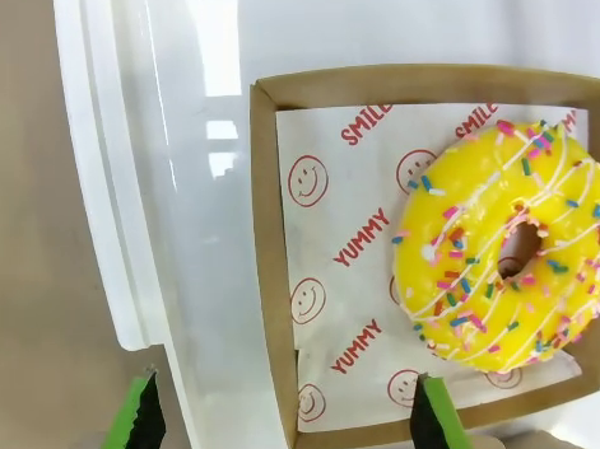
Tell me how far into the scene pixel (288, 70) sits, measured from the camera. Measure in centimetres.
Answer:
15.1 centimeters
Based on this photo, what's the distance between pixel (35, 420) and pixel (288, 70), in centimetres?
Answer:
19.6 centimeters
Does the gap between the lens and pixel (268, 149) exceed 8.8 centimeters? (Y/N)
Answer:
Y
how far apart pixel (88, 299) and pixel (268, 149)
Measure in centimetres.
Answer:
9.7 centimeters
